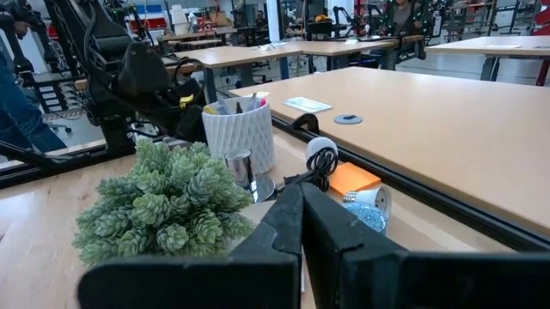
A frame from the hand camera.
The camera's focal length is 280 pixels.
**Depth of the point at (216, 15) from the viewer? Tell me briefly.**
444.7 cm from the camera.

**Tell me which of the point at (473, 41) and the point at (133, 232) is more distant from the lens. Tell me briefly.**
That's the point at (473, 41).

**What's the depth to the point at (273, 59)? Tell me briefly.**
It's about 218.7 cm away.

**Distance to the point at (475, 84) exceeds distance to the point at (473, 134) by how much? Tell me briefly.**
Close to 35.7 cm.

